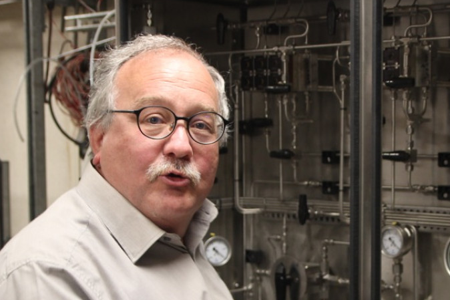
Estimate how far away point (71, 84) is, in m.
3.38
